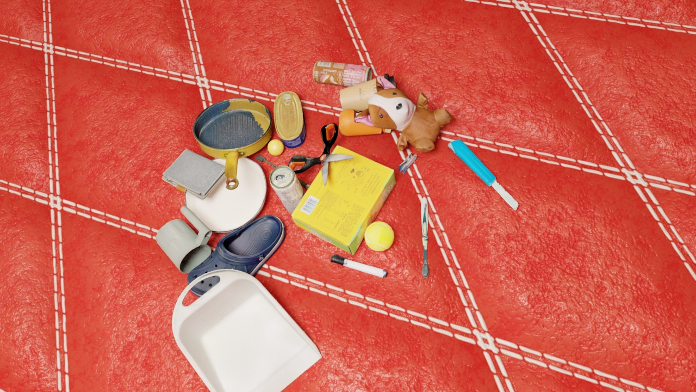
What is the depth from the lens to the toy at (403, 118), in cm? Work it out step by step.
Edges: (376, 77), (449, 122)
True size across the view ~ 20.0 cm
Apparent size = sqrt((449 - 376)**2 + (122 - 77)**2) = 86 px
Focal length ~ 500 px
Depth = focal length * true size / apparent size = 500 * 20.0 / 86 = 116.3 cm
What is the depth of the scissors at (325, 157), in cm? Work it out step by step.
Edges: (292, 170), (337, 126)
True size across the view ~ 14.7 cm
Apparent size = sqrt((337 - 292)**2 + (170 - 126)**2) = 63 px
Depth = focal length * true size / apparent size = 500 * 14.7 / 63 = 116.7 cm
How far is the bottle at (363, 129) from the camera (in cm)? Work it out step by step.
Edges: (339, 132), (390, 129)
True size across the view ~ 12.6 cm
Apparent size = sqrt((390 - 339)**2 + (132 - 129)**2) = 51 px
Depth = focal length * true size / apparent size = 500 * 12.6 / 51 = 123.5 cm
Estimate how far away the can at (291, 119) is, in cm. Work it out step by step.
Edges: (285, 91), (294, 148)
True size across the view ~ 14.6 cm
Apparent size = sqrt((294 - 285)**2 + (148 - 91)**2) = 58 px
Depth = focal length * true size / apparent size = 500 * 14.6 / 58 = 125.9 cm
